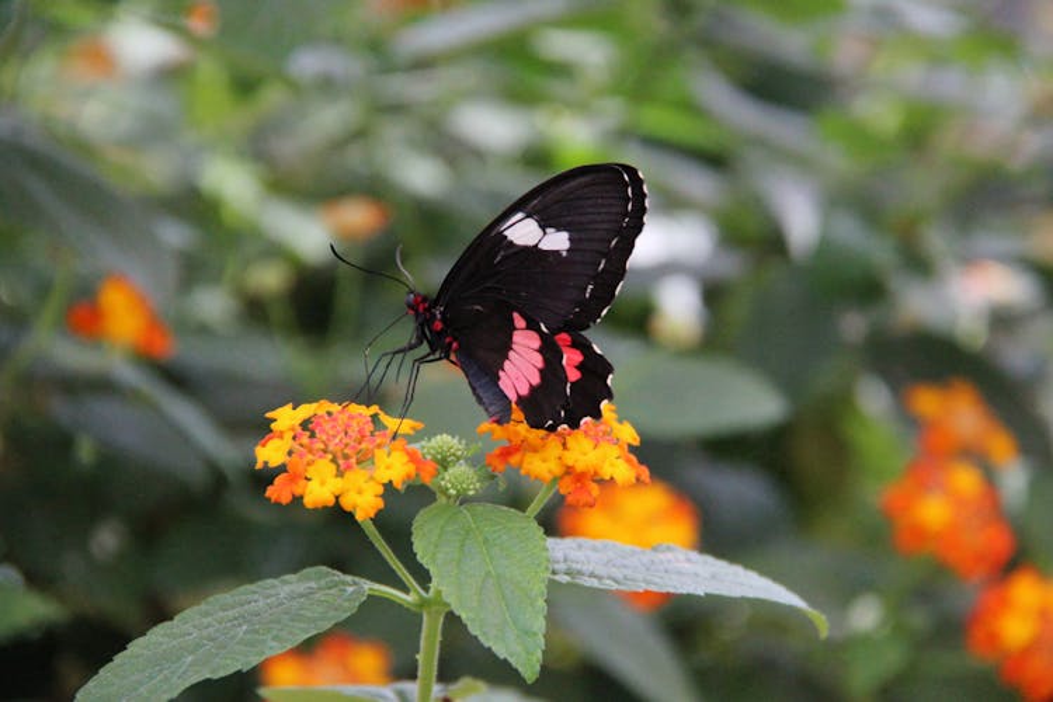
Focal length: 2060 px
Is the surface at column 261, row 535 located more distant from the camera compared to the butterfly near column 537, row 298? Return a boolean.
true

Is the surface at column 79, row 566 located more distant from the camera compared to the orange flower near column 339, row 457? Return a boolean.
true

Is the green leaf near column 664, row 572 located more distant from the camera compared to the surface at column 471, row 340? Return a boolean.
false

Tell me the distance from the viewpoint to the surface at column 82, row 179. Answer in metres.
I'd estimate 0.495 m.

